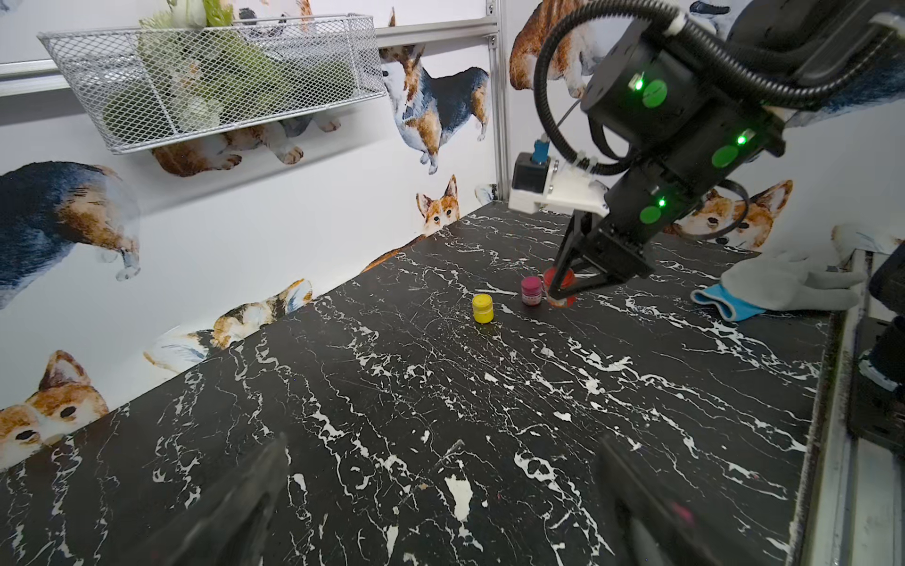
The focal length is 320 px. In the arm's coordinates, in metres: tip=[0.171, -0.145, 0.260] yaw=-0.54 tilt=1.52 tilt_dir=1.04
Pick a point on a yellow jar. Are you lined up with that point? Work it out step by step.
Yellow jar: at (482, 308)
Where the gripper would land if lowered vertically: below the image
Gap right in the image ≈ 0.032 m
Gap up in the image ≈ 0.357 m
Image right, in the arm's axes = (cos(yaw), sin(yaw)) = (cos(-0.54), sin(-0.54)) = (0.858, -0.514)
Image up, in the arm's axes = (-sin(yaw), cos(yaw)) = (0.514, 0.858)
Move = gap right * image right + gap up * image up = 0.032 * (0.858, -0.514) + 0.357 * (0.514, 0.858) = (0.211, 0.290) m
New position = tip + move = (0.171, -0.145) + (0.211, 0.290) = (0.382, 0.145) m
Distance to move = sqrt(0.211^2 + 0.290^2) = 0.359 m
Lined up (within 0.02 m)? 0.359 >= 0.02, so no
